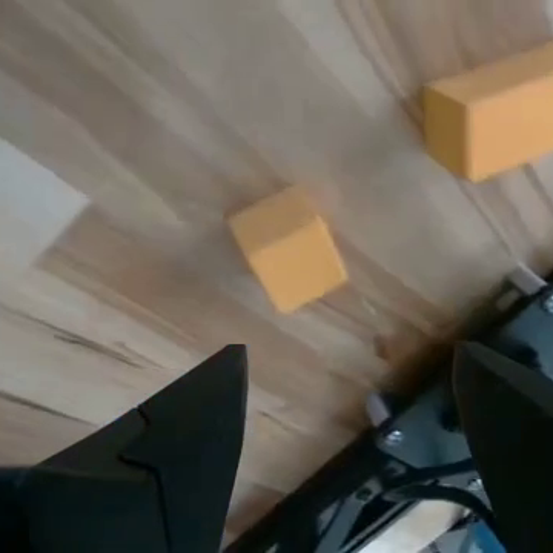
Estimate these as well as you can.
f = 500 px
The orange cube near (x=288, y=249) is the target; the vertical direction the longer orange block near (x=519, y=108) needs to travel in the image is down.
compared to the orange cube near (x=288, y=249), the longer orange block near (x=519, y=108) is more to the right in this shot.
